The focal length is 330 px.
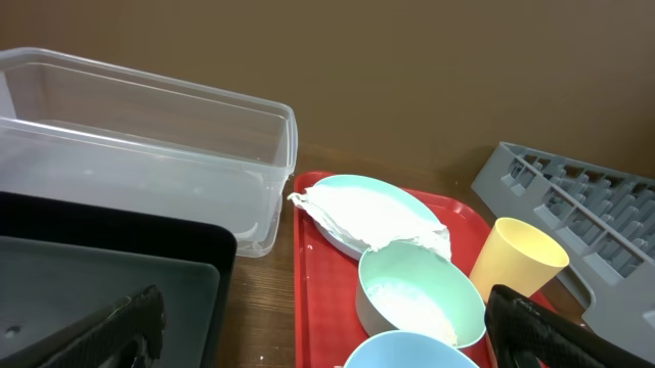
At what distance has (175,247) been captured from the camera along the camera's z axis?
11.85 inches

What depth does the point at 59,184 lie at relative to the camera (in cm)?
28.5

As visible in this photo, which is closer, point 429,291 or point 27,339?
point 27,339

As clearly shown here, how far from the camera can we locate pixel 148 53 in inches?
20.12

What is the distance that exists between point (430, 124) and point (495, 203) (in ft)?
0.59

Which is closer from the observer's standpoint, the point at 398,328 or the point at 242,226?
the point at 398,328

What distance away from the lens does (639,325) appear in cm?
34.5

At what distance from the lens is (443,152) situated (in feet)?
2.12

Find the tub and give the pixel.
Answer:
[155,143]

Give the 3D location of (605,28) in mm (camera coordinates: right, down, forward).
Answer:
(457, -258, 542)

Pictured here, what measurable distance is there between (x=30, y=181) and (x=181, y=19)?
321mm

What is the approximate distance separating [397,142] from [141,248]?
46.5cm

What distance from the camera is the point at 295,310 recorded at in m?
0.29

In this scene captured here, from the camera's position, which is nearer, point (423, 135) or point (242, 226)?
point (242, 226)

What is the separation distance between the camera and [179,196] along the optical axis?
299mm

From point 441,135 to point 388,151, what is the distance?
0.10 m

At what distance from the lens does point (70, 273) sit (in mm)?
265

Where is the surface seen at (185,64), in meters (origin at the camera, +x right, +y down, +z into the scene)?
(-0.226, -0.191, 0.525)
